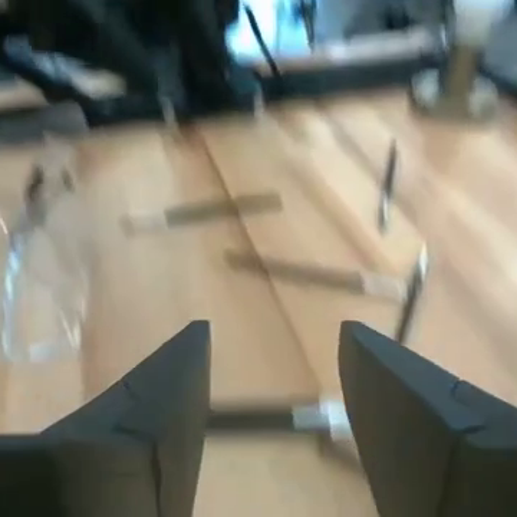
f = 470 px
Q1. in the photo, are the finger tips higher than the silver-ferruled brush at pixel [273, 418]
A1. Yes

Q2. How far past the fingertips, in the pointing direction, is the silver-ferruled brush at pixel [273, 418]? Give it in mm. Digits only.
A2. 120

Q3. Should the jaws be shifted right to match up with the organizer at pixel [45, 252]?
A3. No

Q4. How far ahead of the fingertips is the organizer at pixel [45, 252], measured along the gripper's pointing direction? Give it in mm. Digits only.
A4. 263

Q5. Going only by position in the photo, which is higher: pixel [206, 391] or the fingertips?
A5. The fingertips

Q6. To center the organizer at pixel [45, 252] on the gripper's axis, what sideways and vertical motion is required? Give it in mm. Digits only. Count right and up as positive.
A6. -166, -71

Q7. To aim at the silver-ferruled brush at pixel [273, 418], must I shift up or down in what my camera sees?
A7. down

